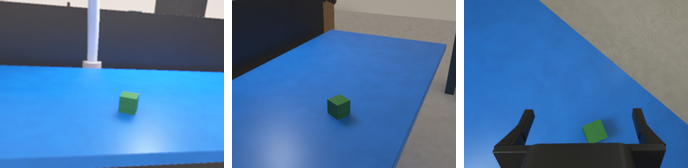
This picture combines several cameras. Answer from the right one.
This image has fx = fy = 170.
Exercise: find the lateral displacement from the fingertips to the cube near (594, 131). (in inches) right by 0.5 inches
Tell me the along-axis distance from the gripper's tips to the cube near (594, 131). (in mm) about 161 millimeters
